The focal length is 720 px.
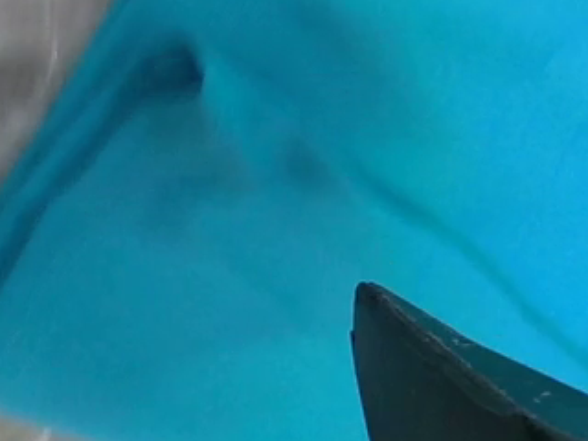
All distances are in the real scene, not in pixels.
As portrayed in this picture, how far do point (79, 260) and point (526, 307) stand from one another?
0.17 meters

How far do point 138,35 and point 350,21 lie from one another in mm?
56

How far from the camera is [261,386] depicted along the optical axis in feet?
0.76

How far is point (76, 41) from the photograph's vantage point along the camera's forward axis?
0.16 meters

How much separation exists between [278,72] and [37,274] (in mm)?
81

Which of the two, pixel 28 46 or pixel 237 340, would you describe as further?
pixel 237 340

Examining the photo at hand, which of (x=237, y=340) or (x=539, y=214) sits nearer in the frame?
(x=237, y=340)

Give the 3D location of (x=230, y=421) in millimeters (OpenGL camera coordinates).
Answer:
(-21, -65, -234)

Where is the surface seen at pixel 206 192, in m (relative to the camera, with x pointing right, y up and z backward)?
(-0.024, 0.008, -0.191)

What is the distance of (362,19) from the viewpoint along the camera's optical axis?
189 millimetres

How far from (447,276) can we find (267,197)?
7.8cm

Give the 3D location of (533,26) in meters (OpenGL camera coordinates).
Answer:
(0.067, 0.055, -0.215)

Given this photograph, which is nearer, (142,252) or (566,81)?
(142,252)

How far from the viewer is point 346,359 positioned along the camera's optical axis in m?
0.24

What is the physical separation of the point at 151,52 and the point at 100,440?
12.0cm

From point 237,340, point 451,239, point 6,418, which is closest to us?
point 6,418

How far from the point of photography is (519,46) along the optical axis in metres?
0.22

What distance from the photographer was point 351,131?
203mm

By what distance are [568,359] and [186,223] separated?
18.0cm

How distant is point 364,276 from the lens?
0.754ft

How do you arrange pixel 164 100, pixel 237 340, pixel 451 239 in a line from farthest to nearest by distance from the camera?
pixel 451 239 > pixel 237 340 > pixel 164 100

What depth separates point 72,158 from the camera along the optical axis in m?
0.17

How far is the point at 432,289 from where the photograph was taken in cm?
24.7
